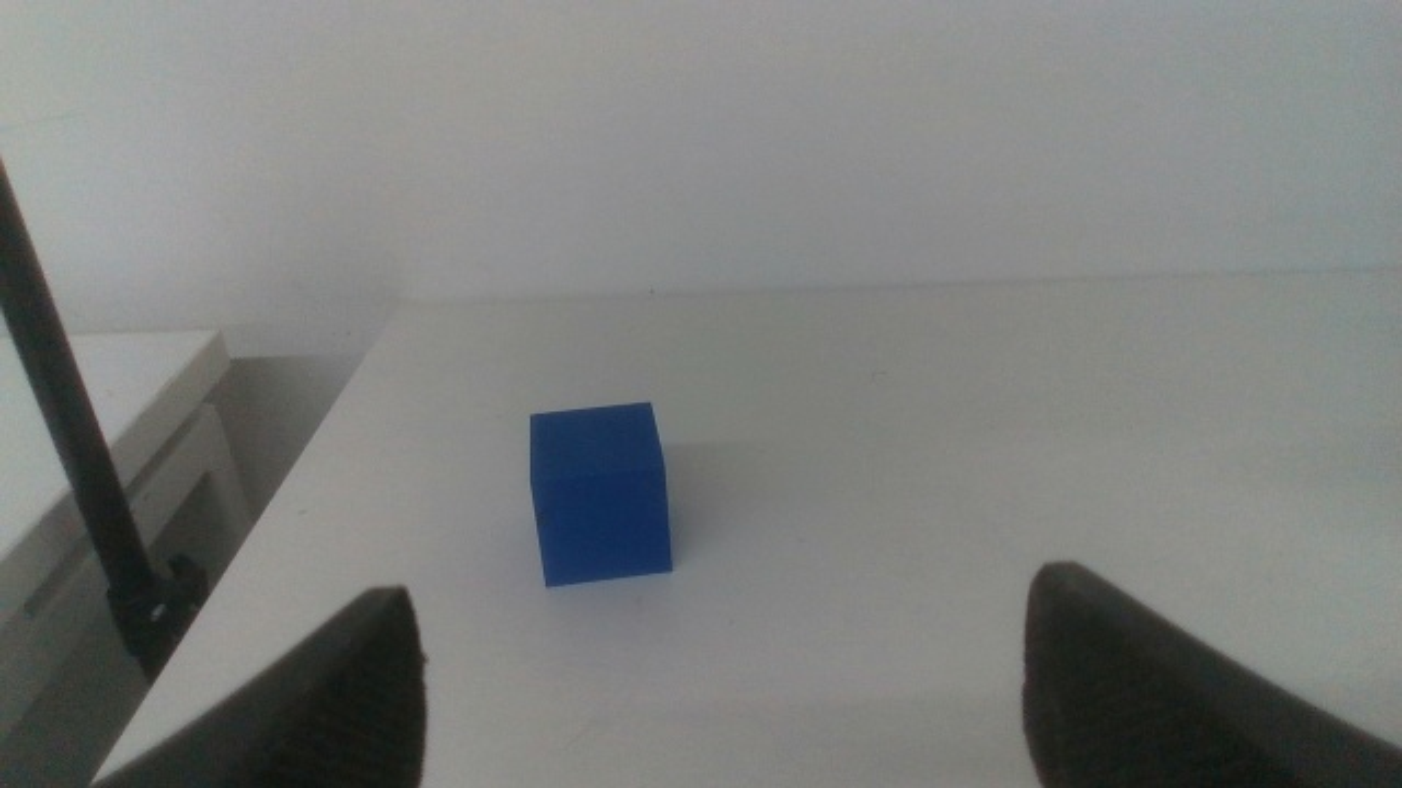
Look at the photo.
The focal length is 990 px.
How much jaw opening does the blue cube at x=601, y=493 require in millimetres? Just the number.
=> 48
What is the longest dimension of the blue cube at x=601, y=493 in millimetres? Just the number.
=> 69
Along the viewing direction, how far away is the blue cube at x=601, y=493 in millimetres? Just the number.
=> 361
